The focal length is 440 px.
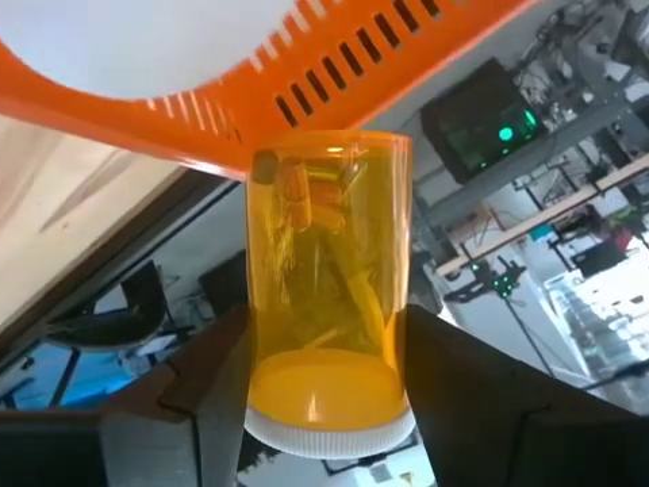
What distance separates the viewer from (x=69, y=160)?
0.581 ft

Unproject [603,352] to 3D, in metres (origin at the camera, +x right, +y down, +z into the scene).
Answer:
(1.834, 0.720, 3.054)

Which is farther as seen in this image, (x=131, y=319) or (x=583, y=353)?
(x=583, y=353)

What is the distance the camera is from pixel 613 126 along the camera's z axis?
2.393 metres

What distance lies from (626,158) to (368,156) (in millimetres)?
2794

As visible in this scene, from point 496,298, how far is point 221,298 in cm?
196.0

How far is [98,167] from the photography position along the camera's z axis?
0.624 ft

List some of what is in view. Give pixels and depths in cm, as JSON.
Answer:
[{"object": "amber bottle", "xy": [326, 283], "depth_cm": 9.0}]

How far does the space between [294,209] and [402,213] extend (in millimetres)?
24

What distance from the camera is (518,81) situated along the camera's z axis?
8.397 ft

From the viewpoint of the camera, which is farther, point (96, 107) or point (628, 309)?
point (628, 309)

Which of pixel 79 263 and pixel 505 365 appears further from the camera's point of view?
pixel 79 263

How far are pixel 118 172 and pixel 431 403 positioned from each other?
0.179 m

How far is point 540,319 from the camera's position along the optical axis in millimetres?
3113

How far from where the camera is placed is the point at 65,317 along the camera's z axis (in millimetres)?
298

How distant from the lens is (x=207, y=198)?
0.234 meters

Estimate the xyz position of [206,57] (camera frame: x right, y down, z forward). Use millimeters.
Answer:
(-20, -32, 74)

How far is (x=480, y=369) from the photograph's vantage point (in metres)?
0.073
